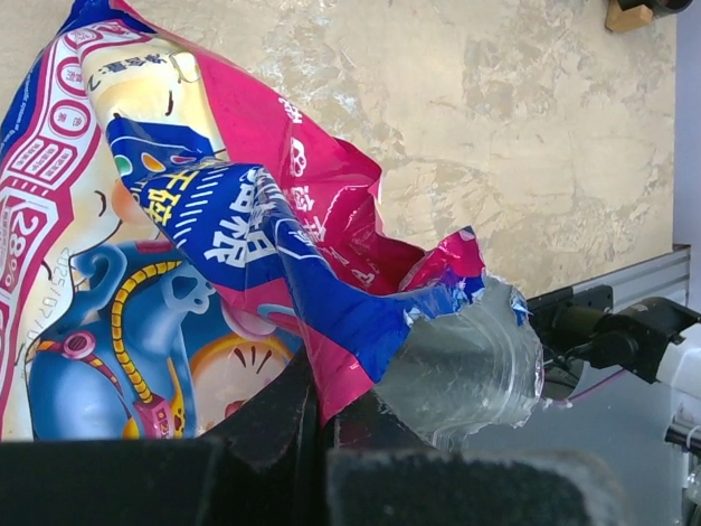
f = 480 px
How far into the scene is the spot at pixel (x=552, y=198), counting from the camera? Use a full sentence. -> The image puts the spot at pixel (x=552, y=198) at a depth of 582 millimetres.
Let me know how far beyond the spot at pixel (x=347, y=189) the spot at pixel (x=656, y=132) sits along the viewing direction. Use a full sentence. -> The difference in camera distance, the spot at pixel (x=656, y=132) minus the spot at pixel (x=347, y=189), is 426 millimetres.
Work out which of the spot at pixel (x=204, y=96) and the spot at pixel (x=577, y=312) is closer to the camera. Use a full sentence. -> From the camera's viewpoint, the closer of the spot at pixel (x=204, y=96) and the spot at pixel (x=577, y=312) is the spot at pixel (x=204, y=96).
What is the depth value of the spot at pixel (x=401, y=229)? Use a full sentence. -> The distance from the camera to the spot at pixel (x=401, y=229) is 484 millimetres.
how far away is the spot at pixel (x=354, y=26) from the camera in this shot
Tell me briefly. -> The depth of the spot at pixel (x=354, y=26) is 432 millimetres.
How far is it from the spot at pixel (x=656, y=132) over to the spot at pixel (x=347, y=189)? Use a full sentence. -> The spot at pixel (x=347, y=189) lies at a distance from the spot at pixel (x=656, y=132) of about 625 millimetres.
Say how far the spot at pixel (x=204, y=96) is from the spot at pixel (x=354, y=26). Use a full sentence. -> A string stretched from the spot at pixel (x=204, y=96) to the spot at pixel (x=354, y=26) would measure 253 millimetres.
